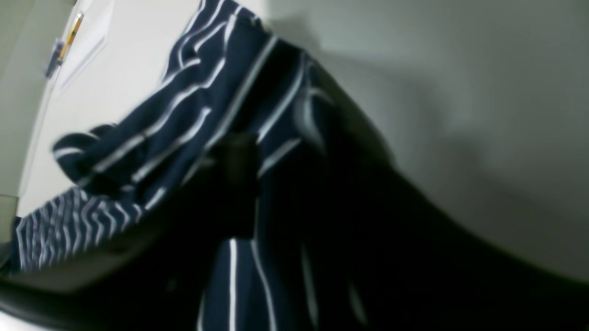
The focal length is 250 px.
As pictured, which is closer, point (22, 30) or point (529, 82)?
point (529, 82)

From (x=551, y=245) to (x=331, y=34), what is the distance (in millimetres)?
125

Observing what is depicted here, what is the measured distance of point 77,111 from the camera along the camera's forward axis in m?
0.376

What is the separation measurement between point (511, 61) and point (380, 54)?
0.160ft

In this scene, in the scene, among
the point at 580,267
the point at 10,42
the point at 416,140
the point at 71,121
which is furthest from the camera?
the point at 10,42

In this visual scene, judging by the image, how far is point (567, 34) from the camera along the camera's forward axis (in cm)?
8.0

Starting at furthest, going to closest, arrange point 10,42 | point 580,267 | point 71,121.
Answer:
point 10,42
point 71,121
point 580,267

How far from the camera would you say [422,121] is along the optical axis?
10.0cm

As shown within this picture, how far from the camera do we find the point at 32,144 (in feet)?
1.718

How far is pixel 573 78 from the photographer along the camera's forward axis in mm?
77

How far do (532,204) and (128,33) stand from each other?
41.7 cm

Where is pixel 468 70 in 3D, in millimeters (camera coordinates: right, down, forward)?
(65, -36, 94)

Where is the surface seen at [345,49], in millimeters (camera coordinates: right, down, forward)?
(25, -59, 127)

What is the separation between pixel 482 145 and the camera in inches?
3.43

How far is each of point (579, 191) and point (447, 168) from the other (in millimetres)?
34

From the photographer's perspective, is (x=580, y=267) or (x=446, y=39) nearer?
(x=580, y=267)

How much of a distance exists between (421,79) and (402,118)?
0.018 metres

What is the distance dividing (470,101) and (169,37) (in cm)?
26.5

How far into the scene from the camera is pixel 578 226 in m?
0.070

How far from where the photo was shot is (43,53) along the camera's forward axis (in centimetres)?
56.8

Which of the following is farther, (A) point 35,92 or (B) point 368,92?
(A) point 35,92

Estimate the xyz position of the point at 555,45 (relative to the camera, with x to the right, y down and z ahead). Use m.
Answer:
(0.086, -0.040, 0.082)

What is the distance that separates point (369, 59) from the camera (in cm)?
11.9
